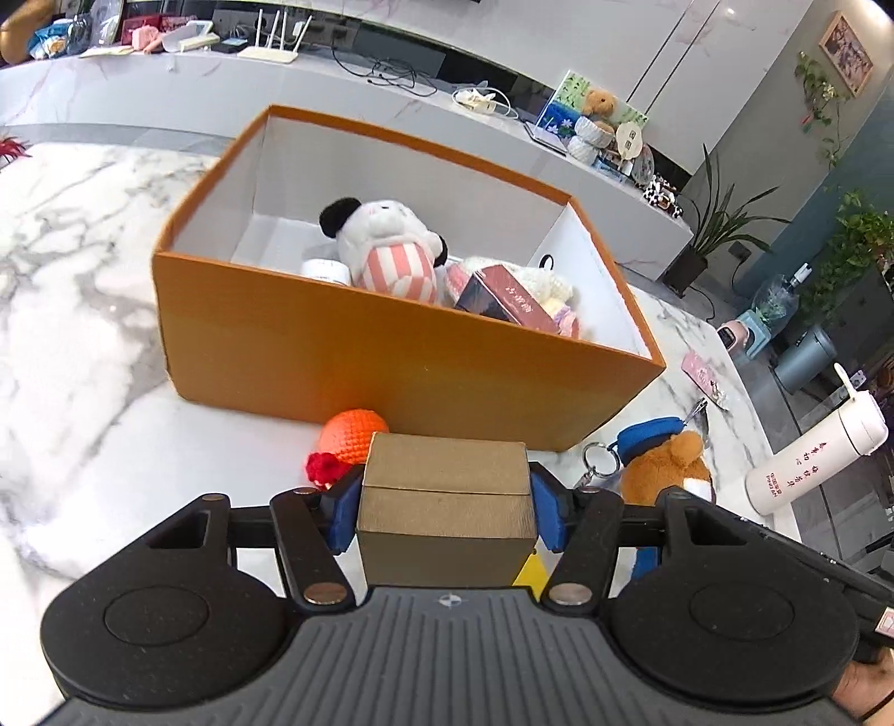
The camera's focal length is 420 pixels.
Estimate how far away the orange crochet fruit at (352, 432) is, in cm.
23.6
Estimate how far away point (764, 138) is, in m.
1.299
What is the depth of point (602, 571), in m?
0.066
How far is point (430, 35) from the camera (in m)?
1.114
